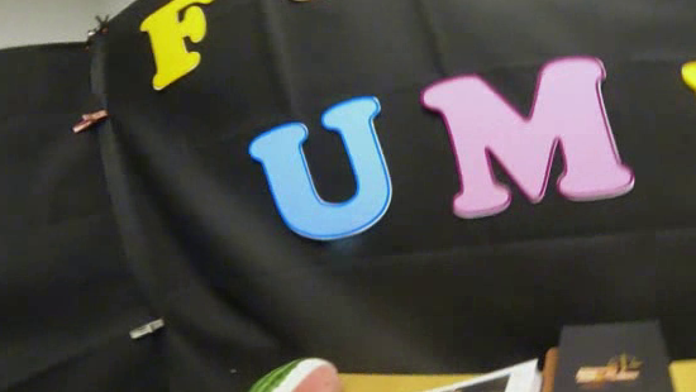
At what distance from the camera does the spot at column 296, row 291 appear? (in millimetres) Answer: The spot at column 296, row 291 sits about 975 mm away.
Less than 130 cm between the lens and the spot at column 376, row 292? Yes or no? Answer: Yes
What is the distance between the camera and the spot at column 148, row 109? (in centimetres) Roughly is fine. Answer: I'd say 115 cm.
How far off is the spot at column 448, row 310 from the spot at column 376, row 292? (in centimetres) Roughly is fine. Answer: Looks like 17 cm.
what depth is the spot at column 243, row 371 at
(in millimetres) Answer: 1054 mm or so.
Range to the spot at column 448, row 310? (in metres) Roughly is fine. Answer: Approximately 0.82 m.
